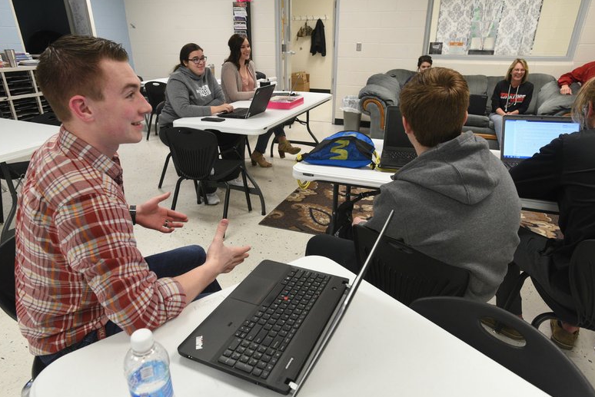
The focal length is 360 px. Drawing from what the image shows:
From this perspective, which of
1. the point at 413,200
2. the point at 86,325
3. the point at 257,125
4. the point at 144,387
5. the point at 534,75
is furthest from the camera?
the point at 534,75

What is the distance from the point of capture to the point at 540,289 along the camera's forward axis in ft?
5.02

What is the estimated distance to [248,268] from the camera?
7.57ft

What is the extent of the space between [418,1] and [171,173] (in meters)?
4.06

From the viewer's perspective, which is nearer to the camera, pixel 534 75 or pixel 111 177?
pixel 111 177

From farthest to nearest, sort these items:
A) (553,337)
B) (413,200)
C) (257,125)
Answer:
(257,125) > (553,337) > (413,200)

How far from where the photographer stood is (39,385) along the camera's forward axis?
2.17 feet

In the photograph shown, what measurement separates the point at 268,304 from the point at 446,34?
5.44 m

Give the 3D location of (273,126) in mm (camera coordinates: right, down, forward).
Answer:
(-182, -542, 2739)

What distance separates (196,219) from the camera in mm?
2915

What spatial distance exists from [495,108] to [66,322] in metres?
4.86

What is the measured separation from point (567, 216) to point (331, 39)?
7688mm

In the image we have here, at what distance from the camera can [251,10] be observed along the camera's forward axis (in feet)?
19.8

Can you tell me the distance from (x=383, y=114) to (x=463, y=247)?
3.62m

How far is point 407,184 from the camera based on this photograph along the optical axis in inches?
43.5

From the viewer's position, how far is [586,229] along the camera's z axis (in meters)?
1.34

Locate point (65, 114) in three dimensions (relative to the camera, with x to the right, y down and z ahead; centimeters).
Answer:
(-54, -20, 84)

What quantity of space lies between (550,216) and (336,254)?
237 centimetres

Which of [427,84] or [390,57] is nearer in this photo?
[427,84]

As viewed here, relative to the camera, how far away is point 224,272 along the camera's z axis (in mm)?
980

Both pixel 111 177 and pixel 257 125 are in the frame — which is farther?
pixel 257 125

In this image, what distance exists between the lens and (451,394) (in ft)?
2.18

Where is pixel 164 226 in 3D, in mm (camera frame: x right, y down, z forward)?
(-494, 103, 1350)
